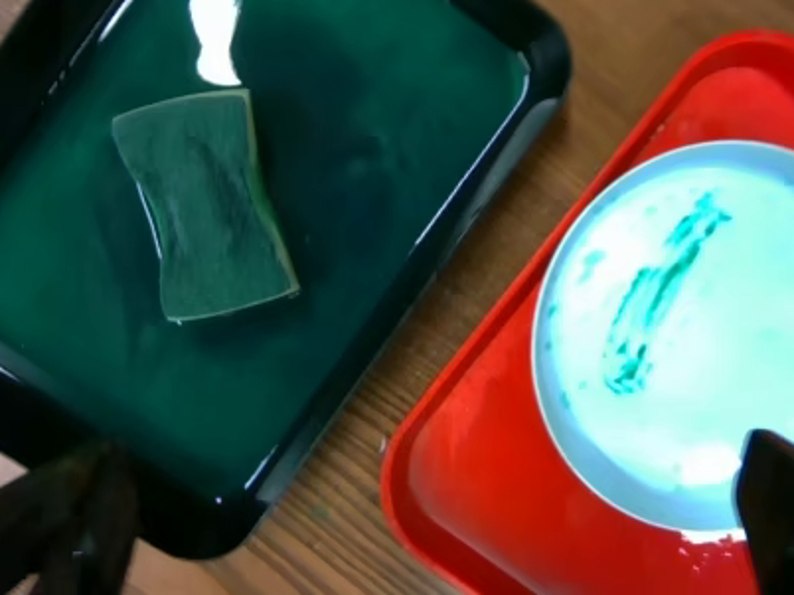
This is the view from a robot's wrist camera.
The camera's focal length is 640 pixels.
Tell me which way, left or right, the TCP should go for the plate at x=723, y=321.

Relative to the end effector, the plate at x=723, y=321 falls on the right.

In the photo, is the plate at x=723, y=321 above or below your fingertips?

In the photo, the plate at x=723, y=321 is above the fingertips.

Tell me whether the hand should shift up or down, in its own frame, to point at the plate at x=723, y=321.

To aim directly at the plate at x=723, y=321, the end effector must shift, in its own frame, down.

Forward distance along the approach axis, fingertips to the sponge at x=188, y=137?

Depth-wise, along the approach, the sponge at x=188, y=137 lies in front of the fingers by 17.8 centimeters.

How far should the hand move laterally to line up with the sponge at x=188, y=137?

Lining my fingers up with the sponge at x=188, y=137 takes a sideways move of 10.0 centimeters to the left.

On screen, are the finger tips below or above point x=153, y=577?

The finger tips appear above point x=153, y=577 in the camera image.

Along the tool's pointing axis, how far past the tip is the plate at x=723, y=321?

Counting only the direction the gripper points, the plate at x=723, y=321 is ahead of the jaw tips by 19.5 centimeters.

